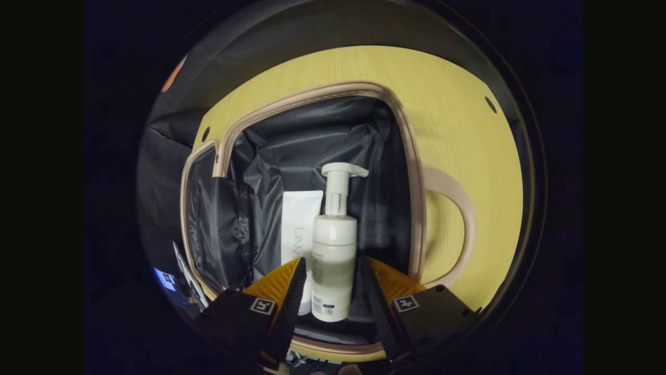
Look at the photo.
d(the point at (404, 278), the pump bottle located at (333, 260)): 5.8 centimetres.
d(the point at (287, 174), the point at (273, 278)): 14.4 centimetres.
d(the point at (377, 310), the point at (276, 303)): 5.7 centimetres.
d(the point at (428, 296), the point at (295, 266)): 9.8 centimetres.
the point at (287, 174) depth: 20.4 centimetres.
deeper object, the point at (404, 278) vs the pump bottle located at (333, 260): The pump bottle located at (333, 260).
